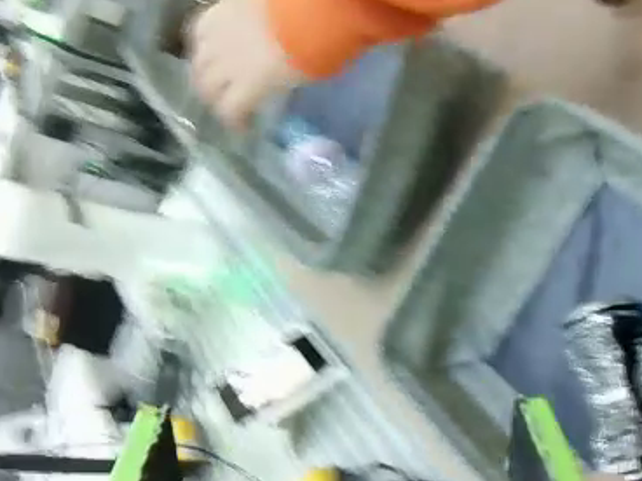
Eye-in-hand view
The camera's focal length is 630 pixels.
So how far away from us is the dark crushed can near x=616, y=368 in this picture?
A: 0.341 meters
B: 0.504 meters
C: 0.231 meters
A
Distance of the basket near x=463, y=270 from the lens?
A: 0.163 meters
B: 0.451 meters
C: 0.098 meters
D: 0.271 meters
B
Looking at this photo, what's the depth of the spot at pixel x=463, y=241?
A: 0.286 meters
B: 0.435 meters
B
